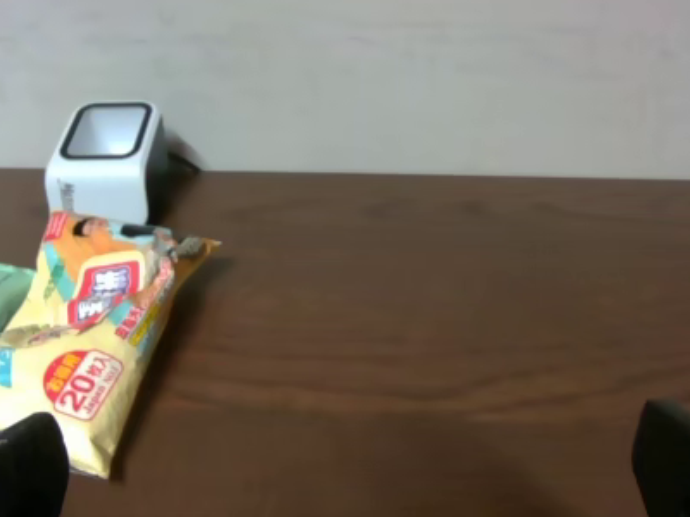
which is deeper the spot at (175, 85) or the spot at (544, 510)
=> spot at (175, 85)
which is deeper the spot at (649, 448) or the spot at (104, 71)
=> spot at (104, 71)
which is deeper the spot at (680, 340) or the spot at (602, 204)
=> spot at (602, 204)
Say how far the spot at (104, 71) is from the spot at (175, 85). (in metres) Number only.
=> 0.074
